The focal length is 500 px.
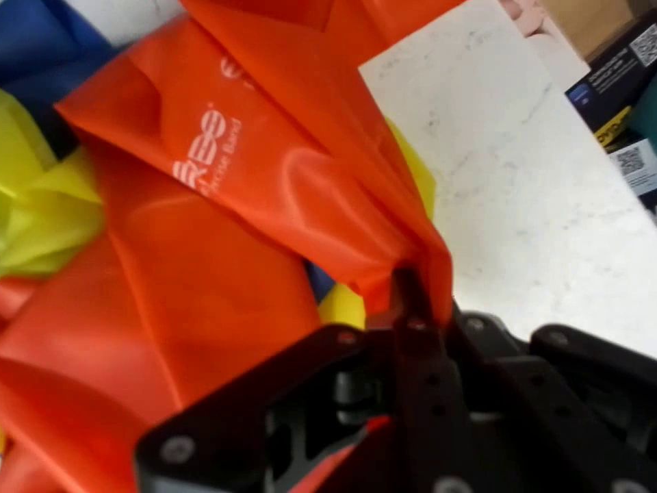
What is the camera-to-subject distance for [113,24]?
19.2 centimetres

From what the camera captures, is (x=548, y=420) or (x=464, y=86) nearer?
(x=548, y=420)

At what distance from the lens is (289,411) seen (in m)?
0.100

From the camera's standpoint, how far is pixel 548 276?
205mm

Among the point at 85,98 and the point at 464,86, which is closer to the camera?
the point at 85,98

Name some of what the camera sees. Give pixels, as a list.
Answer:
- red-orange band [210,225]

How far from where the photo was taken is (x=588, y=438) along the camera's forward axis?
80 millimetres

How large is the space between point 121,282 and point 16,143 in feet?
0.203

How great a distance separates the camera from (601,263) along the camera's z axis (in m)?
0.204

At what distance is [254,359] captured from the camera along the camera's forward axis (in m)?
0.167

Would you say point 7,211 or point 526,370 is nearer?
point 526,370

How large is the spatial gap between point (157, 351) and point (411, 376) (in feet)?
0.310

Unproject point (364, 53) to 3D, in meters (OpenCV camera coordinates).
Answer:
(0.014, -0.074, 0.192)

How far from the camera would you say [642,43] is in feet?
1.104

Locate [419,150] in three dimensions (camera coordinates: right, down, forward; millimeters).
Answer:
(36, -38, 198)

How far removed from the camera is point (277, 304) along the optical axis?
17.2cm

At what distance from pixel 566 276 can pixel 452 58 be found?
0.323ft

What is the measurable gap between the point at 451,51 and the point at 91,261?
0.150 m
